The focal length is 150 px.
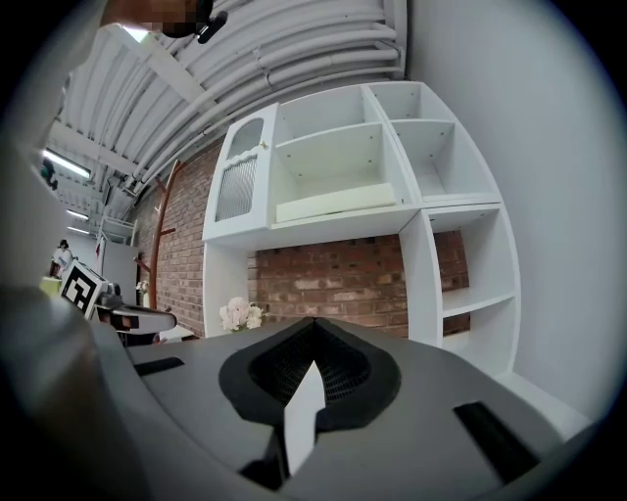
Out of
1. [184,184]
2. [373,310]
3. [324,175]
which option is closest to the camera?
[373,310]

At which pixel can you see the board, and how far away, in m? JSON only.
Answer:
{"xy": [338, 204], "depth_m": 0.370}

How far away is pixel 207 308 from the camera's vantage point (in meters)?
0.452

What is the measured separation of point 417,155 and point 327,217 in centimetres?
53.0

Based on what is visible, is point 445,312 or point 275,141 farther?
point 275,141

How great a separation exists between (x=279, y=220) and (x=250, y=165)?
0.913 feet

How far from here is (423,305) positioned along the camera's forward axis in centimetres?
34.2

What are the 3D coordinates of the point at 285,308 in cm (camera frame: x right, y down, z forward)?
(-14.5, 30.2, 68.9)

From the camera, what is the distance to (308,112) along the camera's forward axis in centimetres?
58.3

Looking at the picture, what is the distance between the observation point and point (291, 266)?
71.9 cm

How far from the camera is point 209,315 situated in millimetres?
452

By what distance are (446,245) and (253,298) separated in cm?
99.0

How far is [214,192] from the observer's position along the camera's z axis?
0.517 metres

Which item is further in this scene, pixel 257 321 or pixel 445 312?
pixel 257 321

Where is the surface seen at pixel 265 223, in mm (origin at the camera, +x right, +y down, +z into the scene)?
(-143, -68, 408)

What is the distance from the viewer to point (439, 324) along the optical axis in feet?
0.855

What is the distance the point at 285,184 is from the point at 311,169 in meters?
0.152

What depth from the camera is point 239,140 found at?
1.827 feet
